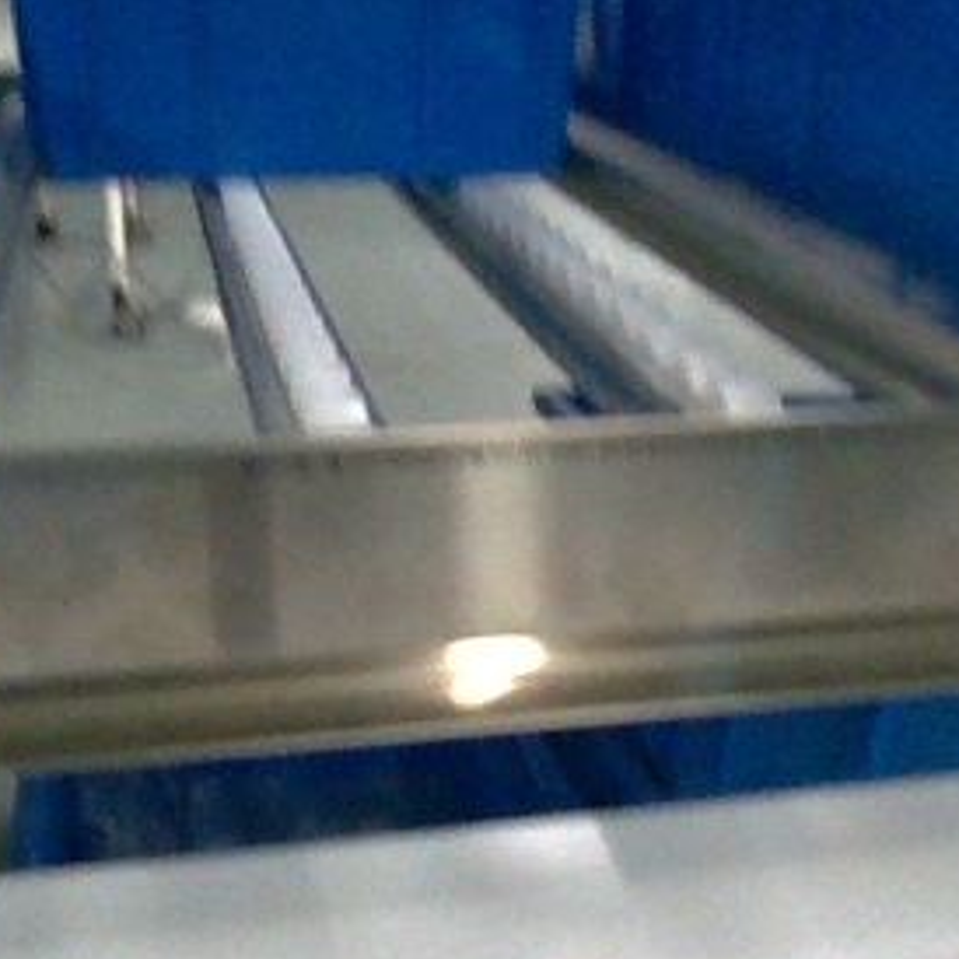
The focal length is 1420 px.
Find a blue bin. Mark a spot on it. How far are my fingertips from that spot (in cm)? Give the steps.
Where the fingertips would meet: at (554, 899), depth ≈ 10.0 cm
Blue bin: at (215, 26), depth ≈ 79.5 cm
Forward = object depth − fingertip depth = 79.5 − 10.0 = 69.5 cm
Right of the fingertips ≈ -13.1 cm
Down from the fingertips ≈ -33.5 cm
Total distance = √(forward² + right² + down²) = √(69.5² + (-13.1)² + (-33.5)²) = 78.3 cm
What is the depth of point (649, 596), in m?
0.42
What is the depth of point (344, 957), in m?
0.46
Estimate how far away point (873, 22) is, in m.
0.67
